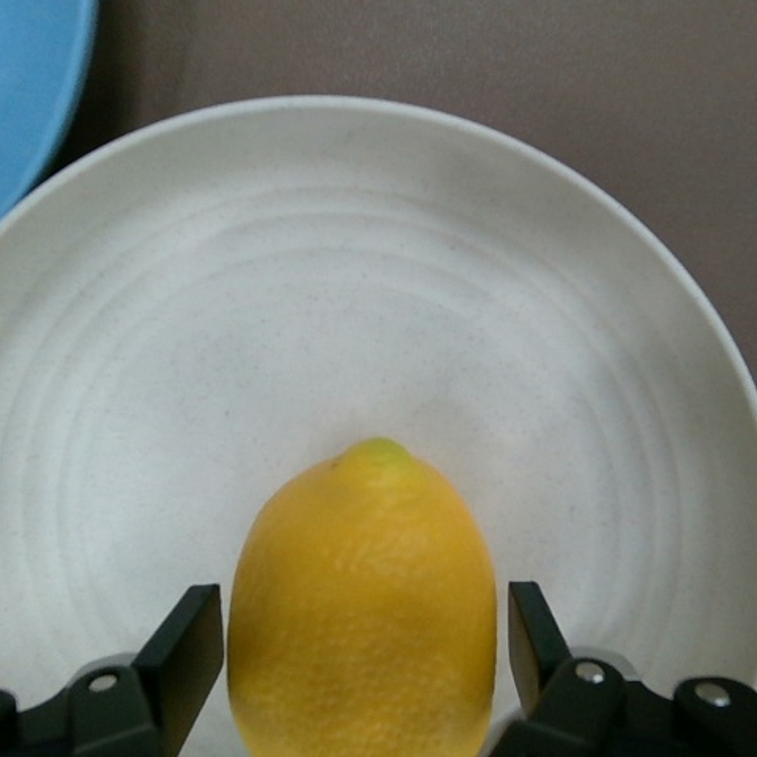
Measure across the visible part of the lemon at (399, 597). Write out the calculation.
True size ≈ 5.7 cm
Edge pixels: (232, 597), (494, 597)
Apparent size = 494 − 232 = 262 px
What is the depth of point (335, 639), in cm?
11.9
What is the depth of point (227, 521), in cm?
16.8
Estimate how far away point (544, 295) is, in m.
0.155
